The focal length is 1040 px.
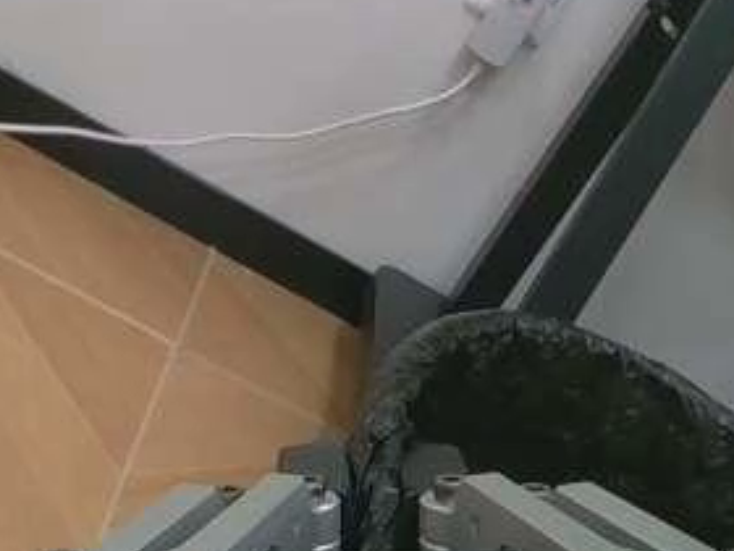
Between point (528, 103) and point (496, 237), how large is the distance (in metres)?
0.158

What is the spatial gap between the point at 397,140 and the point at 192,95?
0.700ft

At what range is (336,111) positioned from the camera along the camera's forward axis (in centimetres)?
104.8

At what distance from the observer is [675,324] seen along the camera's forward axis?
113.8cm

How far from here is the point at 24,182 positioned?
98.4cm

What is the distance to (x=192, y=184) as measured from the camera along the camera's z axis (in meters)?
1.072

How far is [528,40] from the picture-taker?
1.016m

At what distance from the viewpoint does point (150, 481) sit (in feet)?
2.324

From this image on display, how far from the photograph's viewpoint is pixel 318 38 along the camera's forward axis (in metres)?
1.020

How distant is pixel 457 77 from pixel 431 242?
0.581ft

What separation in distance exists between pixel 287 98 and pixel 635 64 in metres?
0.345

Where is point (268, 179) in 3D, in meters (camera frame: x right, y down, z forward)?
(-0.104, -0.099, 1.075)

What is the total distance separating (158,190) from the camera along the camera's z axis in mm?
1073

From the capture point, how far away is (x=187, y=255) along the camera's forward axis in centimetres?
105.1

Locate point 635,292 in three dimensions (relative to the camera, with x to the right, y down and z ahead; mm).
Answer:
(285, 18, 1123)

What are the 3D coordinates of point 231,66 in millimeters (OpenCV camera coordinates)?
(-137, -209, 1031)

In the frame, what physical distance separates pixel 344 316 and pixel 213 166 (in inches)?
8.42
